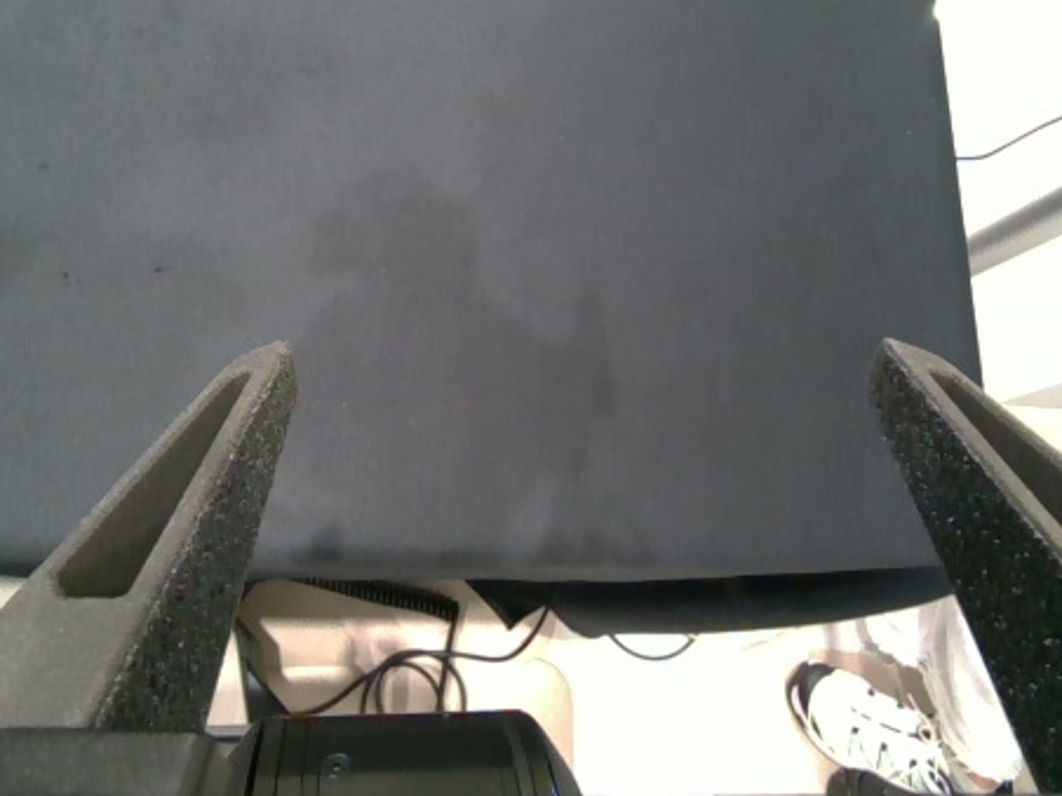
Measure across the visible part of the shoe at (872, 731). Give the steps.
Real size ≈ 11.8 cm
Edge pixels: (852, 769), (892, 697)
Size in pixels = √((892 − 852)² + (769 − 697)²) = 82 px
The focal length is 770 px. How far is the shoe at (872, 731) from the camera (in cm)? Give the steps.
Distance = focal length × real size ÷ size in pixels = 770 × 11.8 ÷ 82 = 110.8 cm
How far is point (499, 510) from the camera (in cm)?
30.1
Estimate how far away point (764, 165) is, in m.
0.36
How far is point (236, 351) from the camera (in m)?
0.29
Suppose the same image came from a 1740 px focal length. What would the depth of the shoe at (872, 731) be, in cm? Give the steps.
Distance = focal length × real size ÷ size in pixels = 1740 × 11.8 ÷ 82 = 250.4 cm
